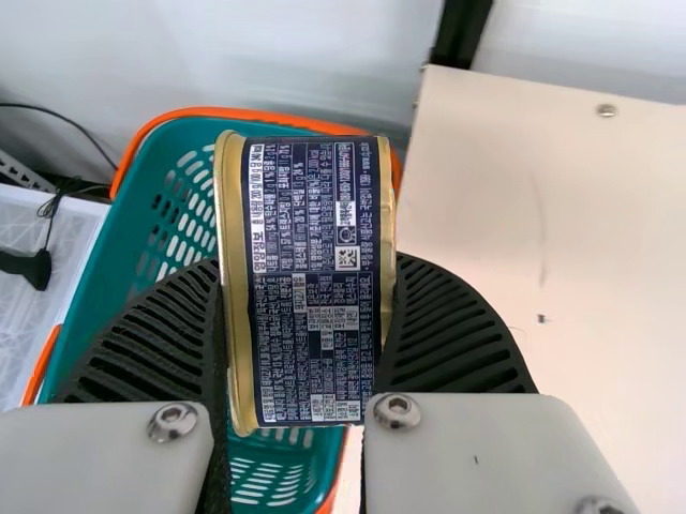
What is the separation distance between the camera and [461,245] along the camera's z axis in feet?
1.152

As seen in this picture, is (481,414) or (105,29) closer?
(481,414)

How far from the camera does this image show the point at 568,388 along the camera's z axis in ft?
1.037

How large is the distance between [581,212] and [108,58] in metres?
0.636

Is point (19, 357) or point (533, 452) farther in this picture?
point (19, 357)

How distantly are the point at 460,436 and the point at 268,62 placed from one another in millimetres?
553

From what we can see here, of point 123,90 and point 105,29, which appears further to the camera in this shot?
point 123,90

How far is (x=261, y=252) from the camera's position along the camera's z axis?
11.3cm

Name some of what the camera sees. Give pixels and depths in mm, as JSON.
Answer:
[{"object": "basket", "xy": [177, 214], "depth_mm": 497}, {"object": "can", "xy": [311, 278], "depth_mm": 114}]

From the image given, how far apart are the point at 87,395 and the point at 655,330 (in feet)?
1.273

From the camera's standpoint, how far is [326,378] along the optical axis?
119 millimetres

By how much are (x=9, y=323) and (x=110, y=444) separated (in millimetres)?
731

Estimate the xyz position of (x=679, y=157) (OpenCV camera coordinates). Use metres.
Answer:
(0.300, -0.083, 0.370)

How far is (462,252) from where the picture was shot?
1.147 ft

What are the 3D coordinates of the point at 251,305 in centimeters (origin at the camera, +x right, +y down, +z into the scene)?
(-2.5, 1.5, 11.5)

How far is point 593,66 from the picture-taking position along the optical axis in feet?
1.405

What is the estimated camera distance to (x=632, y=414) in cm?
31.0

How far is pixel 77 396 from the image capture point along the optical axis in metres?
0.076
